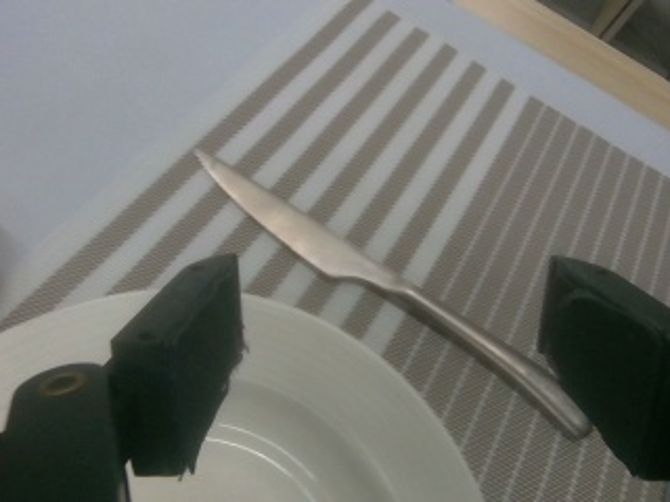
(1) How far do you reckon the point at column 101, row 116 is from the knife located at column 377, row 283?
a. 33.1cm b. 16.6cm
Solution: b.
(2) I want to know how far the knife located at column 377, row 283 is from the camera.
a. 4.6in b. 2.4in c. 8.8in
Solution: c.
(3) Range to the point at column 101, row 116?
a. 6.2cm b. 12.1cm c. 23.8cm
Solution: c.
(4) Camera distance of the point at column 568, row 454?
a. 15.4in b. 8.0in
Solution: b.
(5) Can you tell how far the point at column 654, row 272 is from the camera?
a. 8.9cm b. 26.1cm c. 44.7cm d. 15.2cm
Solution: b.
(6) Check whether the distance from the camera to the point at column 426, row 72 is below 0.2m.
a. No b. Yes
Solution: a.
